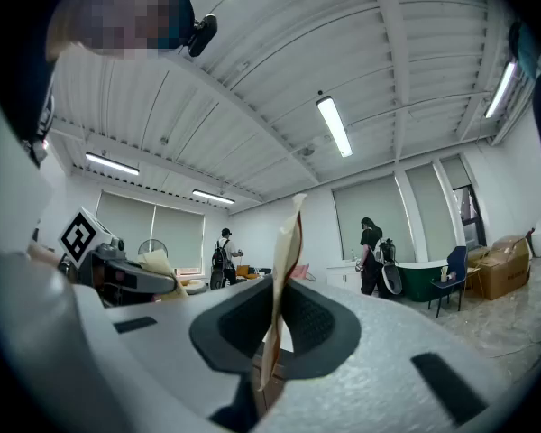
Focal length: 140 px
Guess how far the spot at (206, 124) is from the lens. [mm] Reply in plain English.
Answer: Looking through the camera, the spot at (206, 124) is about 1669mm away.
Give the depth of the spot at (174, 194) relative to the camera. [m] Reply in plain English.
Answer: The camera is separated from the spot at (174, 194) by 3.967m.
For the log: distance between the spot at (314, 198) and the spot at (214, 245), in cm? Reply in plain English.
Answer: The spot at (314, 198) and the spot at (214, 245) are 399.7cm apart.
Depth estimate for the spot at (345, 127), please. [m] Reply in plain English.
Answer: Along the camera's viewing axis, the spot at (345, 127) is 1.549m out.
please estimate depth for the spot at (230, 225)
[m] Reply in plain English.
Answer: The depth of the spot at (230, 225) is 5.598m.
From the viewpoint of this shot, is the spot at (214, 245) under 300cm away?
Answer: No.
